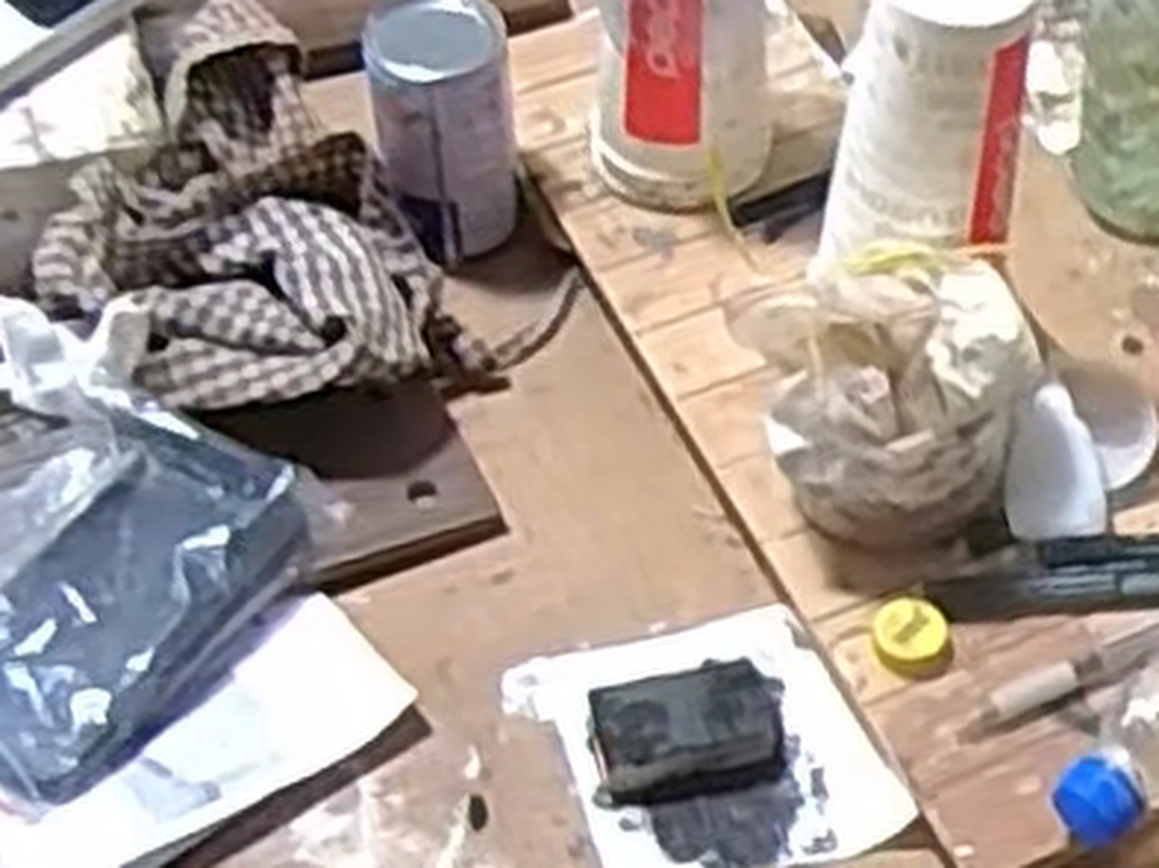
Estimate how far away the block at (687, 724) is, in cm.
76.8
